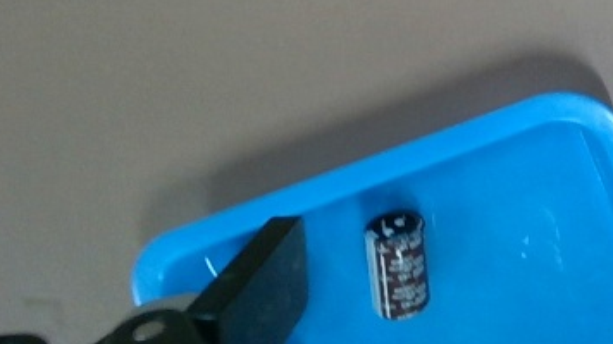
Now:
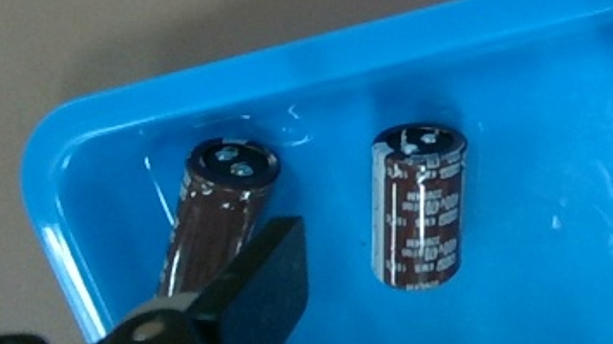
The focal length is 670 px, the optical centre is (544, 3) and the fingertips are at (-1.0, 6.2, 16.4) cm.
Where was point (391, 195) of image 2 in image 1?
[381, 263]
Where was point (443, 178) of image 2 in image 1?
[412, 248]
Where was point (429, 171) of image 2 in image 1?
[403, 245]
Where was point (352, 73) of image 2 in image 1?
[344, 194]
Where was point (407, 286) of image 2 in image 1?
[398, 317]
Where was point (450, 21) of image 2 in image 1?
[404, 159]
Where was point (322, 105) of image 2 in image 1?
[325, 212]
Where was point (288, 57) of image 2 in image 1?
[299, 191]
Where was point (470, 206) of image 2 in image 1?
[432, 261]
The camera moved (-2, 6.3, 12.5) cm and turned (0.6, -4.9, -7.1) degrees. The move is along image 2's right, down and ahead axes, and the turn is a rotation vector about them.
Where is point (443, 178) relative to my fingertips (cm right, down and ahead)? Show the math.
Match in image 1: (412, 248)
Lens distortion: small
With the camera's turn undone = (412, 248) rotated by (-0.6, 4.9, 7.1) degrees = (441, 238)
Disparity in y = 238 − 178 = 60 px
Pixels from centre = 238 − 3 = 235 px
Depth = (focal length × move down − pixels from centre × move ahead) / disparity = (670 × 6.3 − 235 × 12.5) / 60 = (4221 − 2937.5) / 60 = 1283.5 / 60 = 21.4 cm
Right of the camera = (x − centre x) × depth / focal length = (443 − 544) × 21.4 / 670 = -3.2 cm
Down from the camera = (y − centre y) × depth / focal length = (178 − 3) × 21.4 / 670 = 5.6 cm
Offset = (right, down, depth) − fingertips = (-3.2, 5.6, 21.4) − (-1.0, 6.2, 16.4) = (-2.2, -0.6, 5.0) cm
Would the fingertips close on that exact spot? no
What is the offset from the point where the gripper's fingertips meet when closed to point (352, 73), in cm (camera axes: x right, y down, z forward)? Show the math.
Match in image 1: (344, 194)
Lens distortion: small
With the camera's turn undone = (344, 194) rotated by (-0.6, 4.9, 7.1) degrees = (383, 175)
Disparity in y = 175 − 73 = 102 px
Pixels from centre = 175 − 3 = 172 px
Depth = (focal length × move down − pixels from centre × move ahead) / disparity = (670 × 6.3 − 172 × 12.5) / 102 = (4221 − 2150) / 102 = 2071 / 102 = 20.3 cm
Right of the camera = (x − centre x) × depth / focal length = (352 − 544) × 20.3 / 670 = -5.8 cm
Down from the camera = (y − centre y) × depth / focal length = (73 − 3) × 20.3 / 670 = 2.1 cm
Offset = (right, down, depth) − fingertips = (-5.8, 2.1, 20.3) − (-1.0, 6.2, 16.4) = (-4.8, -4.1, 3.9) cm
Would the fingertips close on that exact spot? no
